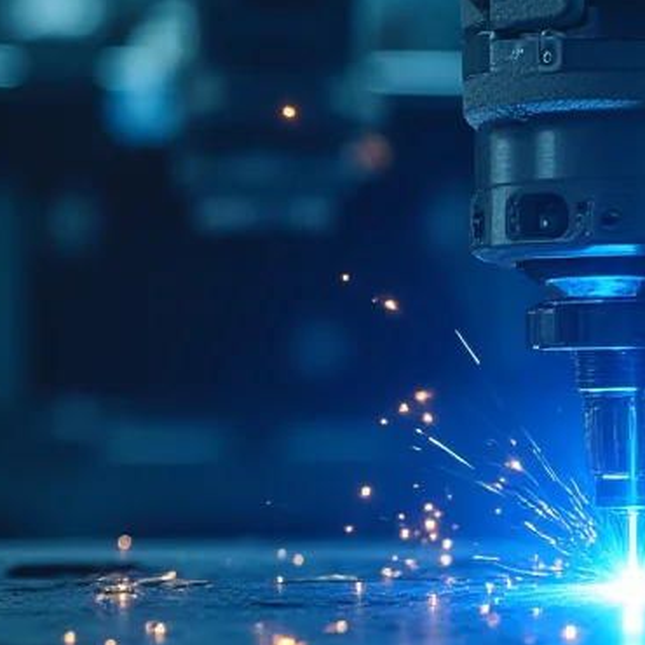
Tell me the distance between the camera and the machine nozzle @ x=631, y=384.
[A] 30.2 inches
[B] 6.2 inches
[C] 10.5 inches
[D] 17.8 inches

A

